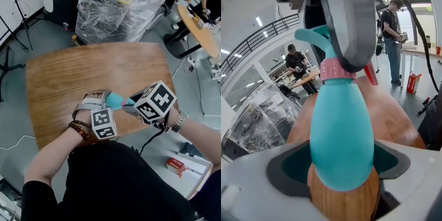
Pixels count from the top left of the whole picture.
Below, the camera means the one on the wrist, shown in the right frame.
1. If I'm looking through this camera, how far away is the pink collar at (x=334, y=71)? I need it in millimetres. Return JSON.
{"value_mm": 50}
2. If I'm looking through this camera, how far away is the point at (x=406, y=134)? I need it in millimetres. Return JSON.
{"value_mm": 159}
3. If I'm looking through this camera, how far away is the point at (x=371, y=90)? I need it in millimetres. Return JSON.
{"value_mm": 361}
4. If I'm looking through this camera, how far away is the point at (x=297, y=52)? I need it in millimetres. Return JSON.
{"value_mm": 1429}
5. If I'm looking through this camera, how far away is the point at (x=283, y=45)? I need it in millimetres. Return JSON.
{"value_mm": 2307}
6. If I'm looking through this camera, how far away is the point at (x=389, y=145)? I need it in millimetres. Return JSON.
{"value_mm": 50}
